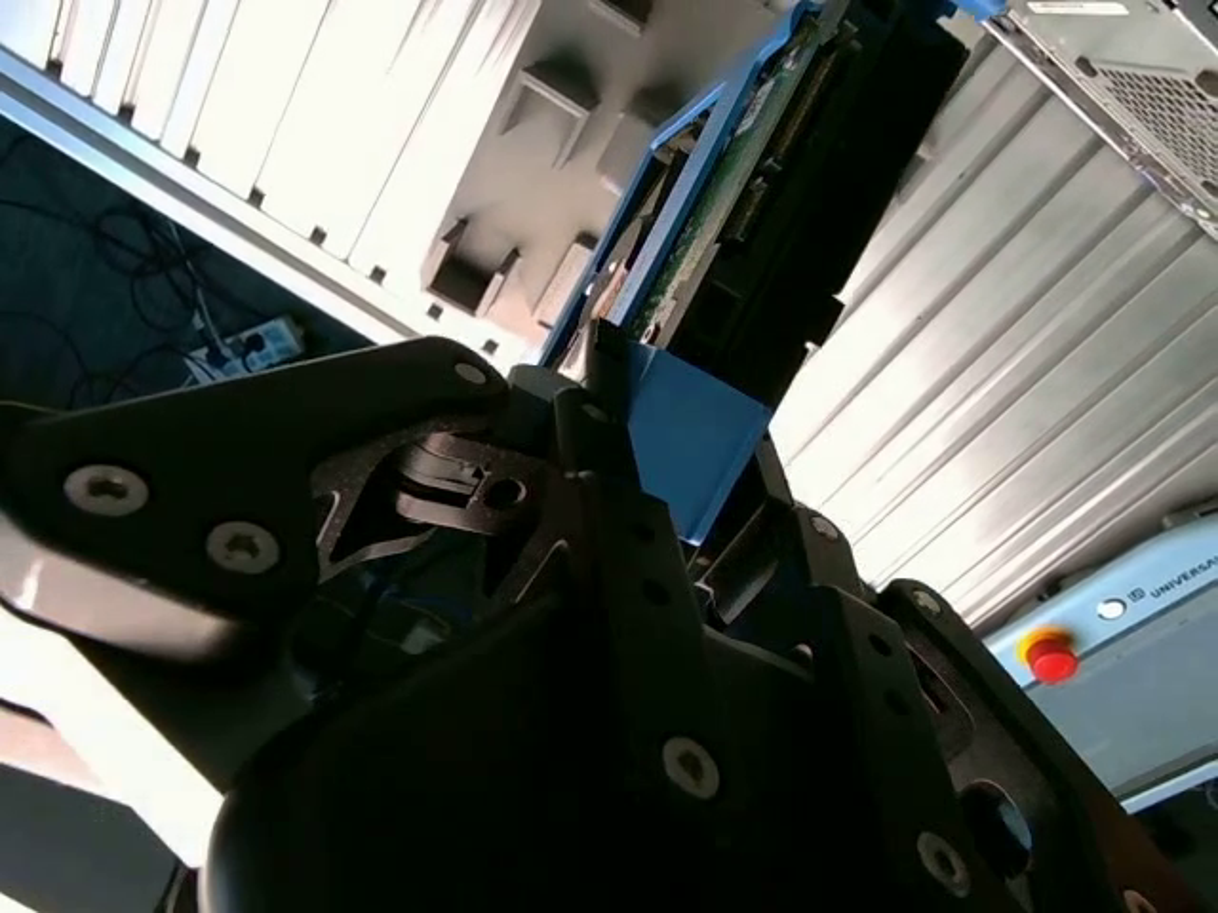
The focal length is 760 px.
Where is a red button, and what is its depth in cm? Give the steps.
Pixel: (1051, 657)
Endpoints: (1031, 671), (1072, 650)
Size in the image = sqrt((1072 - 1031)**2 + (671 - 650)**2) = 46 px
Actual size ~ 2.9 cm
Depth = focal length * actual size / size in the image = 760 * 2.9 / 46 = 47.9 cm
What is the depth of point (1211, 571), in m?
0.471
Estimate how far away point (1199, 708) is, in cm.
53.5
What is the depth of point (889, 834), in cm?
7.0
